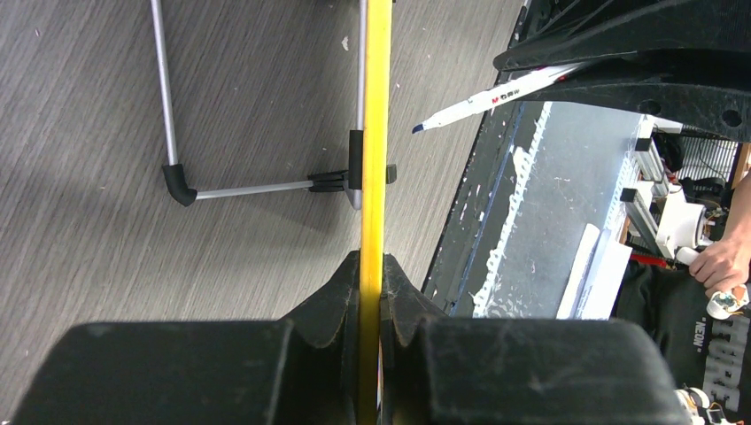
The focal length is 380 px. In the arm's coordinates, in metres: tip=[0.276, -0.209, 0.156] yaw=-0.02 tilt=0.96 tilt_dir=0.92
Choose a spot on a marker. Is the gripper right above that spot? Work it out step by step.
Marker: at (543, 77)
Going straight down, the gripper lands at: (234, 216)
Offset right in the picture ≈ 0.106 m
Offset up in the picture ≈ 0.080 m
Picture right, in the arm's axes = (cos(yaw), sin(yaw)) = (cos(-0.02), sin(-0.02)) = (1.000, -0.020)
Picture up, in the arm's axes = (-sin(yaw), cos(yaw)) = (0.020, 1.000)
Move = offset right · picture right + offset up · picture up = 0.106 · (1.000, -0.020) + 0.080 · (0.020, 1.000) = (0.108, 0.078) m
New position = tip + move = (0.276, -0.209) + (0.108, 0.078) = (0.384, -0.131) m
Length of the move = √(0.108² + 0.078²) = 0.133 m
Lined up (within 0.02 m)? 0.133 ≥ 0.02, so no
